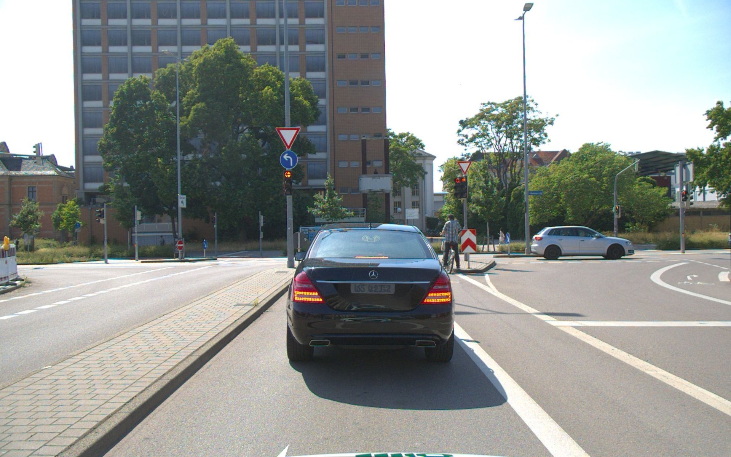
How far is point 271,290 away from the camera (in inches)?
531

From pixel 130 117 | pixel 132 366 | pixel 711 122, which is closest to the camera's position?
pixel 132 366

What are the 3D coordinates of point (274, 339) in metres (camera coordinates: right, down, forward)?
(-1.29, 1.46, 8.20)

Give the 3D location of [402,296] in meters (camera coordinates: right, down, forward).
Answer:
(0.30, 0.66, 6.02)

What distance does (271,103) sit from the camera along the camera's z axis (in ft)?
195

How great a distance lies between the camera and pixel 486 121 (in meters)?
78.0

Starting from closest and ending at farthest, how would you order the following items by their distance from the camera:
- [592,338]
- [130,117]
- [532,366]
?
[532,366], [592,338], [130,117]

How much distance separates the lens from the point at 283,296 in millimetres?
13178

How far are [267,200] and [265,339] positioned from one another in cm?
5534

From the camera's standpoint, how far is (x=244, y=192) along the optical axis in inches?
2290

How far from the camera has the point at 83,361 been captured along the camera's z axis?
6302 millimetres

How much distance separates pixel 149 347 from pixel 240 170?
173ft

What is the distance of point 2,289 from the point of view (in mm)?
16585

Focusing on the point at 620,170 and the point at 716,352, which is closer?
the point at 716,352

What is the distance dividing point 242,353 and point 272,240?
63.9 m

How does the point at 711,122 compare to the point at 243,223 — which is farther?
the point at 243,223

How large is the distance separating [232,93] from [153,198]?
12.0 meters

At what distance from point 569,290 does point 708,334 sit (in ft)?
19.4

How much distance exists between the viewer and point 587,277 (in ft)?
59.1

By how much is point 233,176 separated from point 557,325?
56155mm

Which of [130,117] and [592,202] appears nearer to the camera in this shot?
[592,202]

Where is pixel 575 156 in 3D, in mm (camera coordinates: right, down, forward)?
(17563, -5606, 52975)

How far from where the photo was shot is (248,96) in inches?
2322
